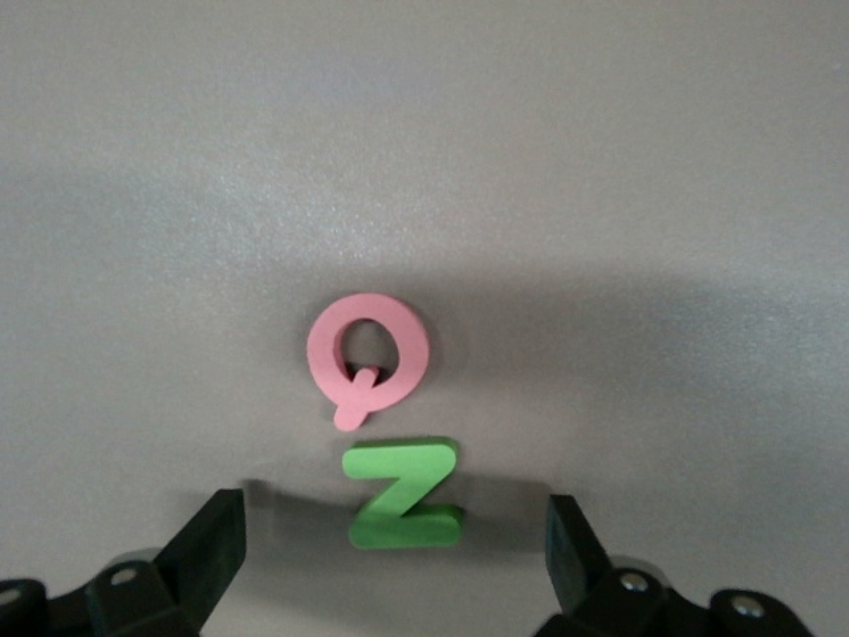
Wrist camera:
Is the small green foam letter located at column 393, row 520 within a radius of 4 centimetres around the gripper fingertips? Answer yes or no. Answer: Yes.
